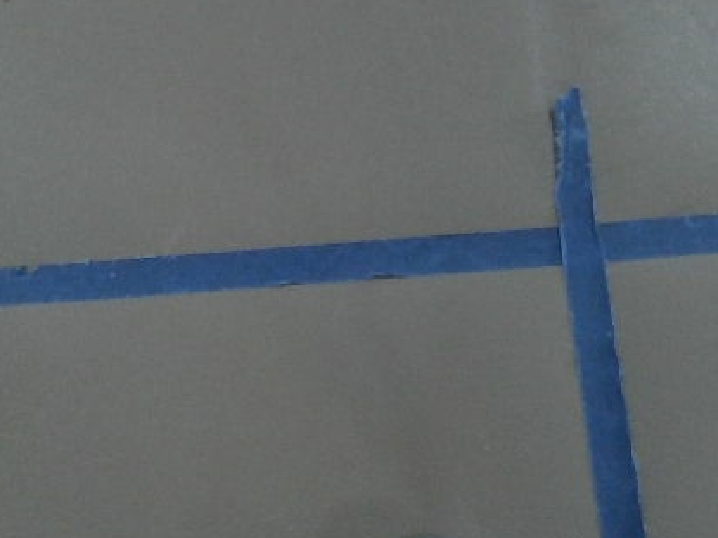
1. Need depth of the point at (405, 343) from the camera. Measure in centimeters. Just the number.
18.8
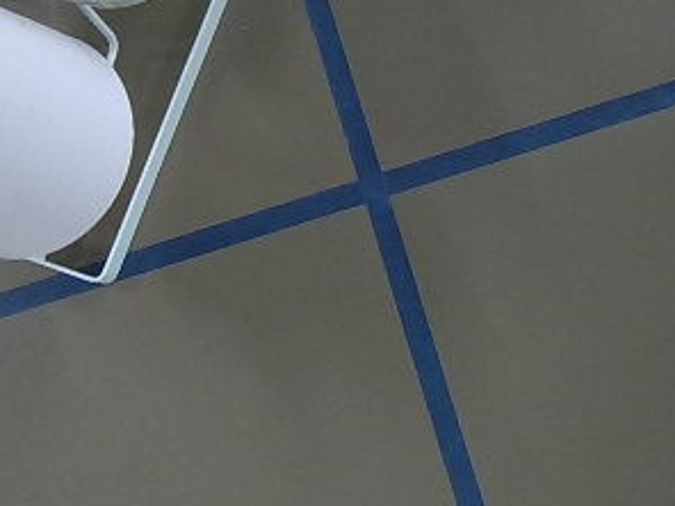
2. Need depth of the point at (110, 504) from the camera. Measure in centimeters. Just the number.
42.1
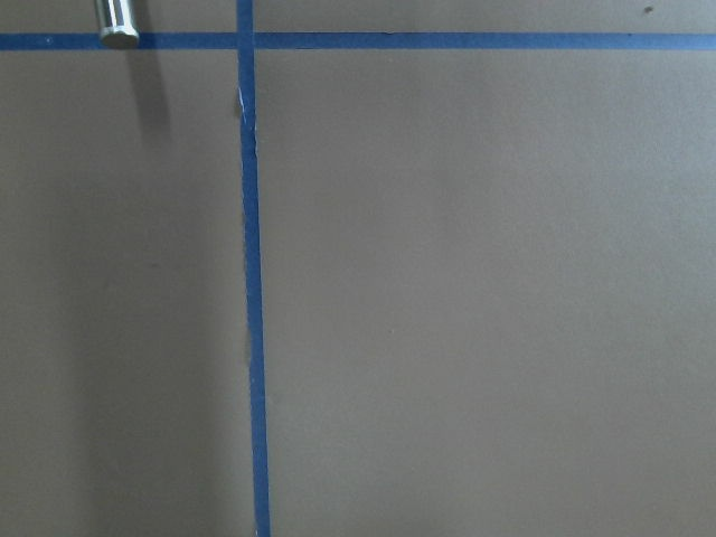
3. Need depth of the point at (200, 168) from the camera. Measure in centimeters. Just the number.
32.3
